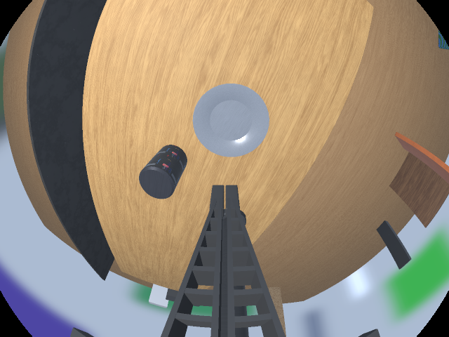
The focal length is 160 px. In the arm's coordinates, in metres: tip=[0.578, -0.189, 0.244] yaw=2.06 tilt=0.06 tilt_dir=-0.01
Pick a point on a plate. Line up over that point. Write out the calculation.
Plate: pixel (231, 120)
Going straight down, the gripper lands at: (228, 121)
Error right in the image ≈ 0.005 m
Error up in the image ≈ 0.003 m
Image right, in the arm's axes = (cos(yaw), sin(yaw)) = (cos(2.06), sin(2.06)) = (-0.470, 0.883)
Image up, in the arm's axes = (-sin(yaw), cos(yaw)) = (-0.883, -0.470)
Move = error right × image right + error up × image up = 0.005 × (-0.470, 0.883) + 0.003 × (-0.883, -0.470) = (-0.005, 0.003) m
New position = tip + move = (0.578, -0.189) + (-0.005, 0.003) = (0.573, -0.186) m
Distance to move = √((-0.005)² + 0.003²) = 0.006 m
Lined up before moving (within 0.02 m)? 0.006 < 0.02, so yes
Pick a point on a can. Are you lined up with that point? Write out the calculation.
Can: pixel (163, 172)
Going straight down, the gripper lands at: (228, 121)
Error right in the image ≈ -0.110 m
Error up in the image ≈ -0.059 m
Image right, in the arm's axes = (cos(yaw), sin(yaw)) = (cos(2.06), sin(2.06)) = (-0.470, 0.883)
Image up, in the arm's axes = (-sin(yaw), cos(yaw)) = (-0.883, -0.470)
Move = error right × image right + error up × image up = -0.110 × (-0.470, 0.883) + (-0.059) × (-0.883, -0.470) = (0.104, -0.069) m
New position = tip + move = (0.578, -0.189) + (0.104, -0.069) = (0.682, -0.258) m
Distance to move = √(0.104² + (-0.069)²) = 0.125 m
Lined up (within 0.02 m)? 0.125 ≥ 0.02, so no
